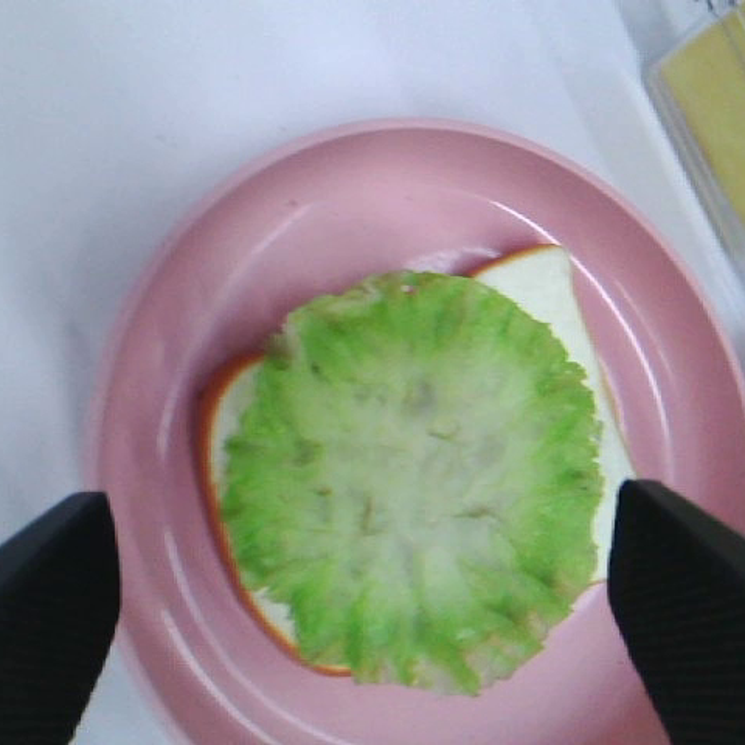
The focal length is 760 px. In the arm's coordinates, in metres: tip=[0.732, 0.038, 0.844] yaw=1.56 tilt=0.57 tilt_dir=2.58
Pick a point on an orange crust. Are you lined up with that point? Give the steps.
Orange crust: pixel (224, 376)
Going straight down, the gripper lands at: (245, 492)
Gap right in the image: about -0.004 m
Gap up in the image: about 0.032 m
Image right, in the arm's axes = (cos(yaw), sin(yaw)) = (cos(1.56), sin(1.56)) = (0.011, 1.000)
Image up, in the arm's axes = (-sin(yaw), cos(yaw)) = (-1.000, 0.011)
Move = gap right * image right + gap up * image up = -0.004 * (0.011, 1.000) + 0.032 * (-1.000, 0.011) = (-0.032, -0.004) m
Goal = tip + move = (0.732, 0.038) + (-0.032, -0.004) = (0.700, 0.034) m
Distance to move = sqrt((-0.032)^2 + (-0.004)^2) = 0.032 m
Lined up (within 0.02 m)? 0.032 >= 0.02, so no
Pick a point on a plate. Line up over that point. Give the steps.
Plate: pixel (357, 200)
Going straight down, the gripper lands at: (245, 492)
Gap right in the image: about 0.036 m
Gap up in the image: about 0.088 m
Image right, in the arm's axes = (cos(yaw), sin(yaw)) = (cos(1.56), sin(1.56)) = (0.011, 1.000)
Image up, in the arm's axes = (-sin(yaw), cos(yaw)) = (-1.000, 0.011)
Move = gap right * image right + gap up * image up = 0.036 * (0.011, 1.000) + 0.088 * (-1.000, 0.011) = (-0.088, 0.037) m
Goal = tip + move = (0.732, 0.038) + (-0.088, 0.037) = (0.644, 0.075) m
Distance to move = sqrt((-0.088)^2 + 0.037^2) = 0.095 m
Lined up already (within 0.02 m)? 0.095 >= 0.02, so no
